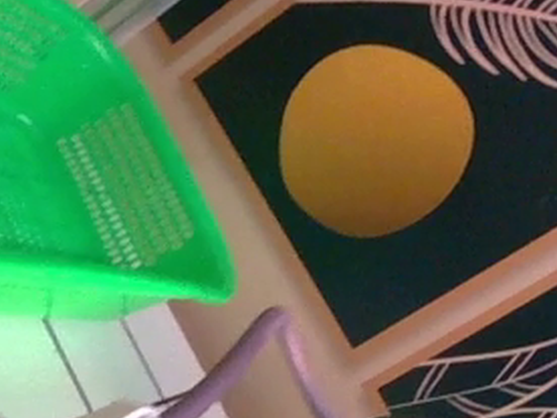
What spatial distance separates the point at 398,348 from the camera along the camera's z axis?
0.719 metres

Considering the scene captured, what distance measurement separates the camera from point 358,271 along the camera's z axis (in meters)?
0.737

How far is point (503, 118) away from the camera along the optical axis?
2.328 feet

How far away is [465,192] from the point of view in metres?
0.715

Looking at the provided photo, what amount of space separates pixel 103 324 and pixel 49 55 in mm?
218

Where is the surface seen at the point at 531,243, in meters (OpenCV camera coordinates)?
(0.218, 0.030, 0.694)

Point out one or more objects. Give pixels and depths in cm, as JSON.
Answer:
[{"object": "green basket", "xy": [77, 192], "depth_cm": 64.4}]

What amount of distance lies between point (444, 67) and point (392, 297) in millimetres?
212

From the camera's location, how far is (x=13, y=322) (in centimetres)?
49.2

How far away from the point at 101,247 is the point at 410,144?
0.294m

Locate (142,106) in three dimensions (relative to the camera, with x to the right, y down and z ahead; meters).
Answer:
(-0.112, -0.084, 0.657)

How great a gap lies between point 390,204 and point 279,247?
11.2cm

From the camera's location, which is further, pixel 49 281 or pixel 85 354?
pixel 85 354

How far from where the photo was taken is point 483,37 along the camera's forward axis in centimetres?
72.0

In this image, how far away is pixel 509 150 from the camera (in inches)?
27.78

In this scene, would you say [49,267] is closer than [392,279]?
Yes

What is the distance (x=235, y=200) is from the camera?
2.550 ft

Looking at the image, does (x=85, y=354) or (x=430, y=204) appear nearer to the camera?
(x=85, y=354)
